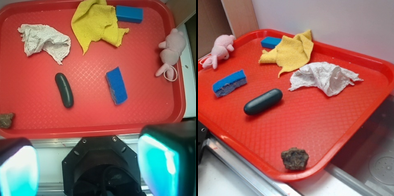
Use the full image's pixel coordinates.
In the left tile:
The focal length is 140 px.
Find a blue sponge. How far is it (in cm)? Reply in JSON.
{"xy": [116, 84], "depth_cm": 28.3}
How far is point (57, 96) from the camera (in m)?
0.299
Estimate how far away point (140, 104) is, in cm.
30.0
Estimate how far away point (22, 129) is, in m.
0.293
